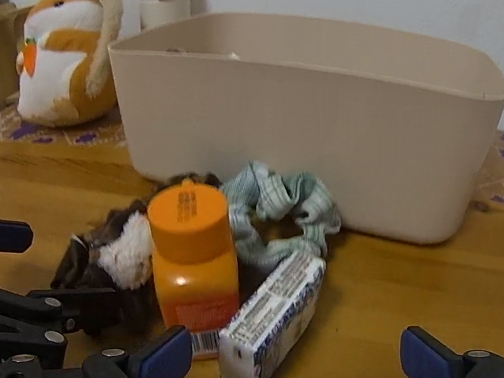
Which side edge of the image, right or left, would the beige container at pixel column 391, row 114 reach first if pushed sideways along the shortest route out?
Right.

Of the left or right border of the picture, which does the beige container at pixel column 391, row 114 sit away from?
Left.

